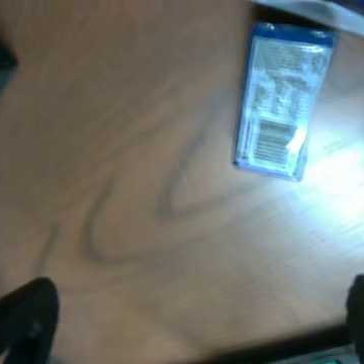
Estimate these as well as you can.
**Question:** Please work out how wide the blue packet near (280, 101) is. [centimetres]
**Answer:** 3.5 centimetres

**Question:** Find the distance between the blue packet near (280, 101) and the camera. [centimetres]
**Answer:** 16.0 centimetres

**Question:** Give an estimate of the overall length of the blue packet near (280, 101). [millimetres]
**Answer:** 75 millimetres

